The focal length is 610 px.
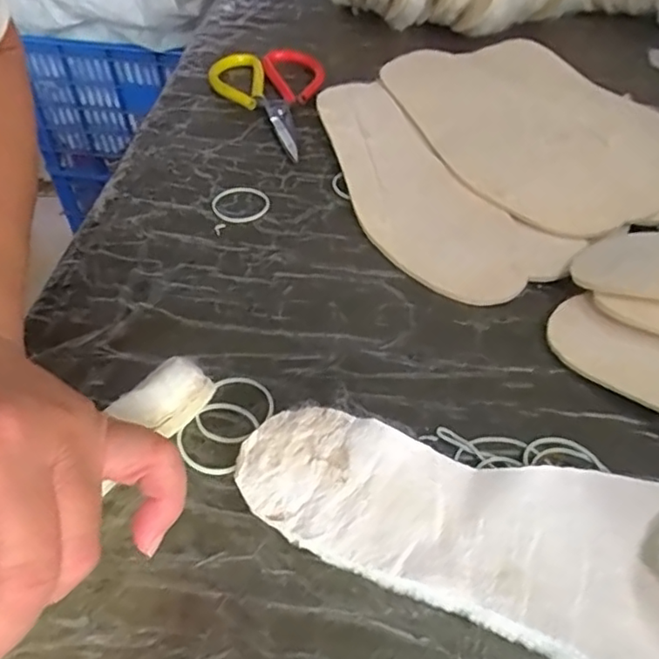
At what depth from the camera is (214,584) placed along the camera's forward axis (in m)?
0.263

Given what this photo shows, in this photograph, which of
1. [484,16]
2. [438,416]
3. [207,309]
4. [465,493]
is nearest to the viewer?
[465,493]

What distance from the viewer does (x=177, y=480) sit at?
0.213 metres

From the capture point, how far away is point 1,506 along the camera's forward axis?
17.3 cm

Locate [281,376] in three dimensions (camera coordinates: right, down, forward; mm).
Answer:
(-27, 26, 343)

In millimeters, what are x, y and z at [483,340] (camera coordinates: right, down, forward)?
(92, 7, 366)

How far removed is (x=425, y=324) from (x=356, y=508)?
0.139m

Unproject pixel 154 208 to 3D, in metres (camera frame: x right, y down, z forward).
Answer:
(-0.126, -0.087, 0.439)

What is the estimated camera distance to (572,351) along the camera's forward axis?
35.2 cm

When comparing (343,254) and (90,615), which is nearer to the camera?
(90,615)

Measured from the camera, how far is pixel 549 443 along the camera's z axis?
1.027 feet

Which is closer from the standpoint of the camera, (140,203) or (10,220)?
(10,220)

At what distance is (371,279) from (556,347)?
122mm

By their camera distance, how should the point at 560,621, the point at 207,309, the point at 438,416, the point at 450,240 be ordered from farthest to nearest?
the point at 450,240, the point at 207,309, the point at 438,416, the point at 560,621

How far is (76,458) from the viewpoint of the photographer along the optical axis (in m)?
0.197

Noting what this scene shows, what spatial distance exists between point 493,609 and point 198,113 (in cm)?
46.8

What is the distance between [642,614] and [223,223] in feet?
1.097

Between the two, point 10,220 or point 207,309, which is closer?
point 10,220

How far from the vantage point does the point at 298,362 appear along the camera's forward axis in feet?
1.144

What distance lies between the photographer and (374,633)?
0.820 feet

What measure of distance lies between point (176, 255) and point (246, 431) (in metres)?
0.152

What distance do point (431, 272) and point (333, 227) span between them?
81 mm

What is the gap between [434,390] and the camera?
0.337 meters
